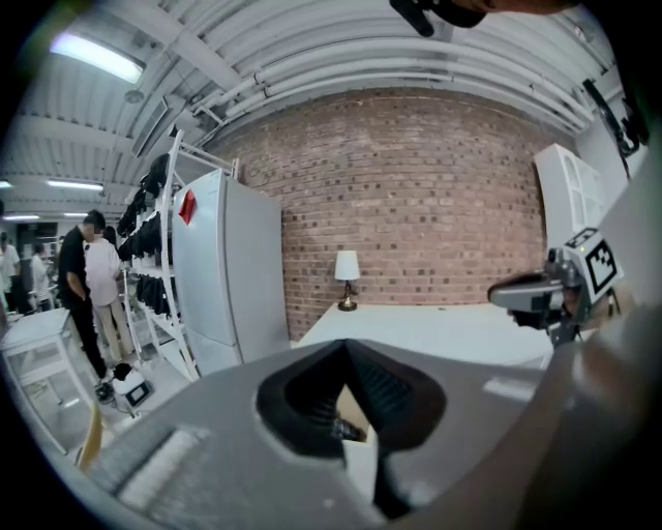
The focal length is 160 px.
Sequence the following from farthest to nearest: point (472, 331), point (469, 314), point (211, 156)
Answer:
1. point (211, 156)
2. point (469, 314)
3. point (472, 331)

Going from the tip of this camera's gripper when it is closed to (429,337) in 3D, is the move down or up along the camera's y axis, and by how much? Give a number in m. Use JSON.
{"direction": "down", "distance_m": 0.293}

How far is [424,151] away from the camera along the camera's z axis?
854 millimetres

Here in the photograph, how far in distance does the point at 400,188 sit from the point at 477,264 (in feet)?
2.396

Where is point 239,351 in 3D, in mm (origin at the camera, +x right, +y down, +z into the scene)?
(-507, 463, 664)

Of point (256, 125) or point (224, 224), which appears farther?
point (256, 125)

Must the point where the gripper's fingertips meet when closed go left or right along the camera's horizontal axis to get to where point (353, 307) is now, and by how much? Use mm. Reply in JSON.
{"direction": "right", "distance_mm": 92}

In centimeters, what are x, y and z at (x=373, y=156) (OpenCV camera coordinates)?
(25.2, -72.9, 94.3)

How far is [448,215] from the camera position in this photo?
86.8 cm

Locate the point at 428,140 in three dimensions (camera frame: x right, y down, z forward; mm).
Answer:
(641, -857, 834)

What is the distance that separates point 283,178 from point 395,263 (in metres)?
1.060

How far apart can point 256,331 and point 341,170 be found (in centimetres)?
118.8

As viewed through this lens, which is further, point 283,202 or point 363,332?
point 283,202

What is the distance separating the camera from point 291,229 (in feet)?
3.739

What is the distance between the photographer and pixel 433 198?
0.880 meters

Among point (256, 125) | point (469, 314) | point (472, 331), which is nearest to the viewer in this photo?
point (472, 331)

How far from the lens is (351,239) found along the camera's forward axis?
103.9cm

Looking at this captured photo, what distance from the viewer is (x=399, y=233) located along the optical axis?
959 mm

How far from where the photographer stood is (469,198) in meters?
0.815

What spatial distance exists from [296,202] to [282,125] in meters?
0.781

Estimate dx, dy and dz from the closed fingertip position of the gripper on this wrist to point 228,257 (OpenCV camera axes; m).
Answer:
(-0.520, -0.076, 0.533)

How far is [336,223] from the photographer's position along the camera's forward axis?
105.2 centimetres

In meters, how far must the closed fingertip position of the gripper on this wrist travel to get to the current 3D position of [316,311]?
1.100

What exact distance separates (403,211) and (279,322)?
3.766 feet

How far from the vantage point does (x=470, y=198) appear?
2.669ft

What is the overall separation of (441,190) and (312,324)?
4.370 ft

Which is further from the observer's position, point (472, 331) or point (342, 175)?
point (342, 175)
